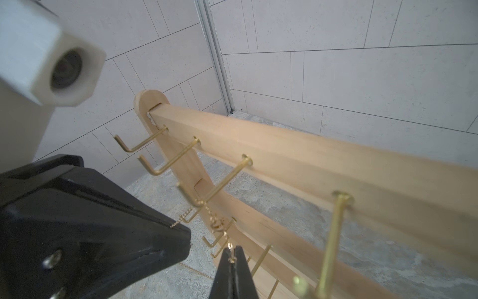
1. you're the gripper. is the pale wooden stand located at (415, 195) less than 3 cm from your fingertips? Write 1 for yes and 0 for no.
0
